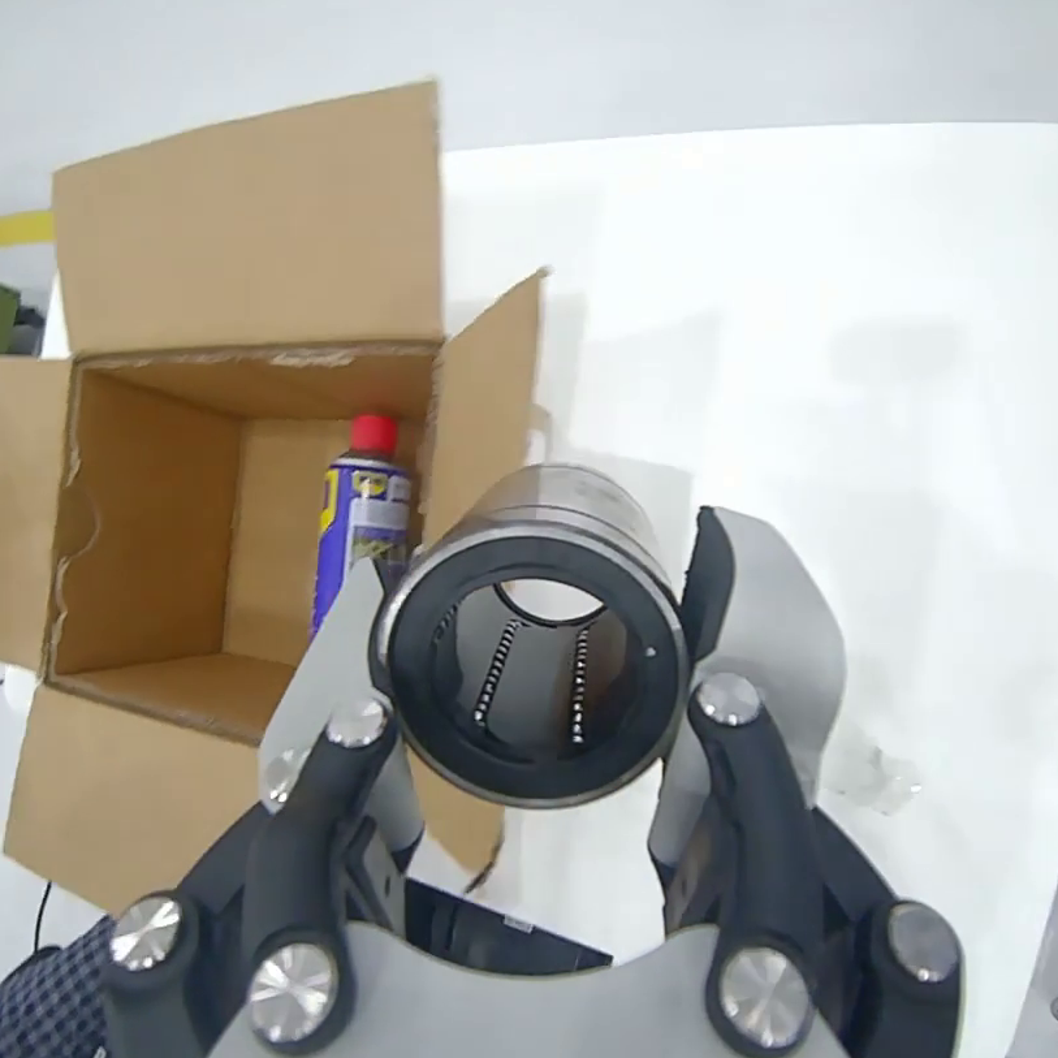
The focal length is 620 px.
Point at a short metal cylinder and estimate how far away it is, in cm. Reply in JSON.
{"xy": [574, 583], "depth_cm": 9.3}
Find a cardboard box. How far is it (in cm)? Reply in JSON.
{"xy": [250, 277], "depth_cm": 34.4}
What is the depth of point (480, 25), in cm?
125.9
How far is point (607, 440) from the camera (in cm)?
45.6
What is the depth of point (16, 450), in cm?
43.7
